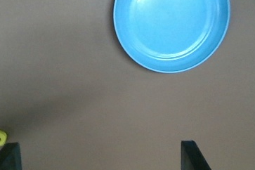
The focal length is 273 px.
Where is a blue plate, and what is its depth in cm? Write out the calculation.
Location: (171, 12)
Edge pixels: (113, 12), (230, 12)
Span in the image = 230 - 113 = 117 px
True span ≈ 19.6 cm
Distance = focal length * true span / span in the image = 273 * 19.6 / 117 = 45.7 cm
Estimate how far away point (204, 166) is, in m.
0.119
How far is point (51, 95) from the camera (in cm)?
46.7
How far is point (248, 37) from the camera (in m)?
0.492
